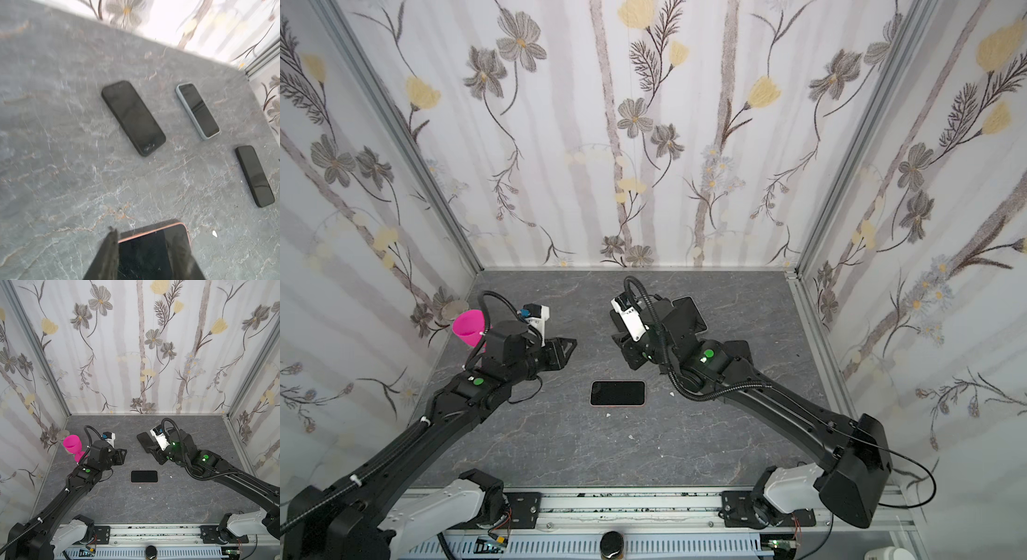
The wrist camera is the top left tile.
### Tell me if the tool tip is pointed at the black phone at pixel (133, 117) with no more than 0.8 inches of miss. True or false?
False

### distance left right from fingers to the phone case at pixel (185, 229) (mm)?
73 millimeters right

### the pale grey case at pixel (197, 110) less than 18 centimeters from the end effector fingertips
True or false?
False

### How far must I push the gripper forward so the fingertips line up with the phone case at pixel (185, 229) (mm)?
157 millimeters

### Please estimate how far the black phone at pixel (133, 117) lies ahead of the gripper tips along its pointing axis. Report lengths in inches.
10.8 inches

